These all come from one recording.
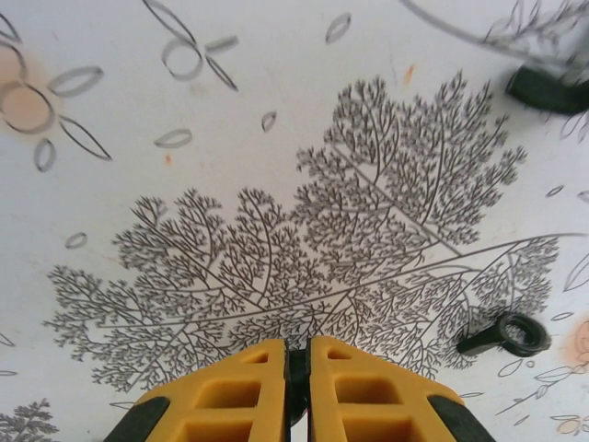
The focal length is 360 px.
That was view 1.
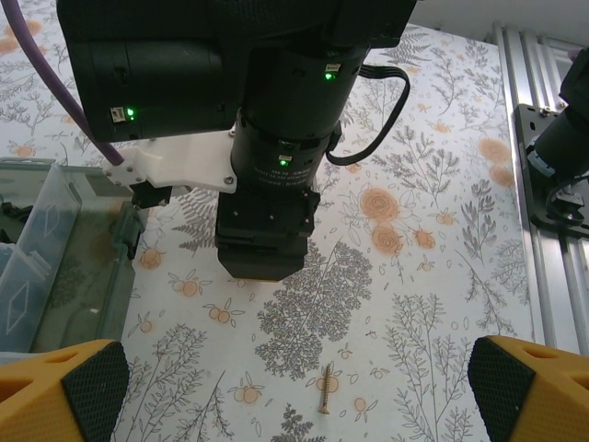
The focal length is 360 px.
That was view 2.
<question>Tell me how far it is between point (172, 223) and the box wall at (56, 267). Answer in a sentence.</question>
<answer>That's roughly 0.097 m.</answer>
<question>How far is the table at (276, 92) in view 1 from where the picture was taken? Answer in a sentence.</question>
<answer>The table at (276, 92) in view 1 sits about 0.071 m away.</answer>
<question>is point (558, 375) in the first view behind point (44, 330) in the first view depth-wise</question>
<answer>yes</answer>
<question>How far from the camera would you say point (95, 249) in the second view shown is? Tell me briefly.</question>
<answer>Depth: 0.304 m.</answer>
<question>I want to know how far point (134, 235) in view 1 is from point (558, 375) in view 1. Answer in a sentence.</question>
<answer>That's roughly 0.134 m.</answer>
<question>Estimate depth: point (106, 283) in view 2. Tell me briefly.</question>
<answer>0.289 m from the camera.</answer>
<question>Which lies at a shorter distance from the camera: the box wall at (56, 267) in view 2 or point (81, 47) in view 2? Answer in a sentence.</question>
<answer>It's point (81, 47) in view 2.</answer>
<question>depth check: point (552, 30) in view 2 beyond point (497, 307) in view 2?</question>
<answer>yes</answer>
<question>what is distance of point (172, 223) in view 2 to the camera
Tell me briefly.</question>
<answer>Around 0.328 m.</answer>
